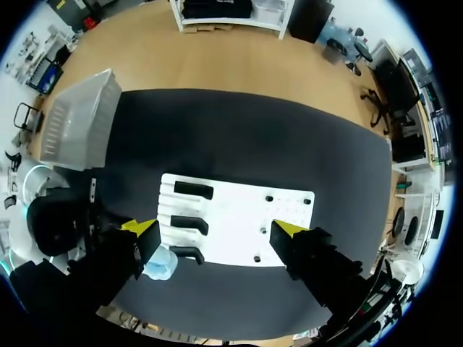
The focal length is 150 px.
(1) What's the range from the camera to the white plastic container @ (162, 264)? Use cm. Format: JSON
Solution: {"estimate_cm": 10.6}
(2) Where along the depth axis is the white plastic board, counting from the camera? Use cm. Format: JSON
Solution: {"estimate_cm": 26.0}
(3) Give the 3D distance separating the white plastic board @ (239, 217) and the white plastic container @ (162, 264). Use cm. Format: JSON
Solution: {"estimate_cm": 17.5}
